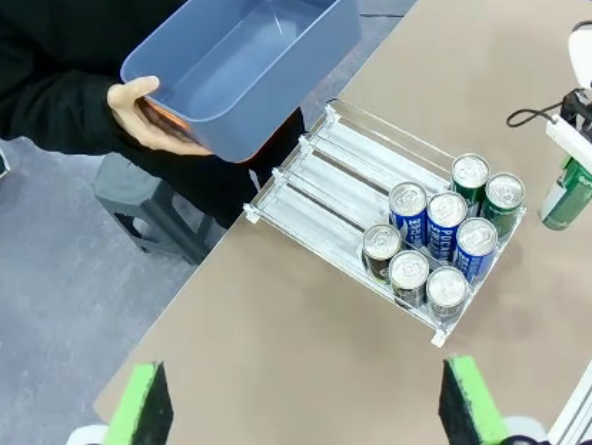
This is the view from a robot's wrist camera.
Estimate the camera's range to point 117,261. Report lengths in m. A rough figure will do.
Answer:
Its depth is about 1.94 m.
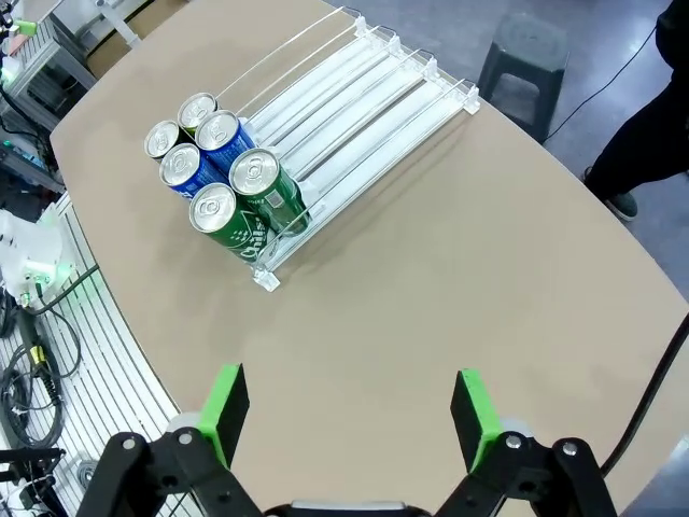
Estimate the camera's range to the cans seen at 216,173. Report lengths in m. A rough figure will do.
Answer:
Its depth is about 0.42 m.
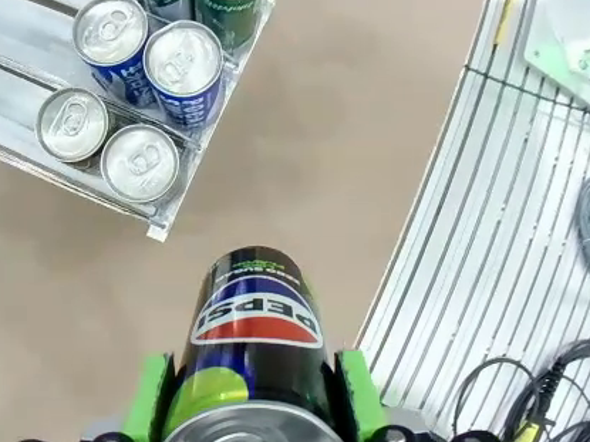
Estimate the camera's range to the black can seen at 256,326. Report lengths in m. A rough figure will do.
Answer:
Its depth is about 0.14 m.
